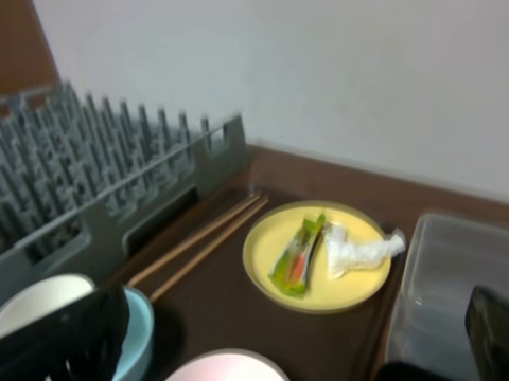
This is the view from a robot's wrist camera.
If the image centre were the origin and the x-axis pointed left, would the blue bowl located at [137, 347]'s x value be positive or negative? positive
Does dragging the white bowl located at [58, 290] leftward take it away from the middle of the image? yes
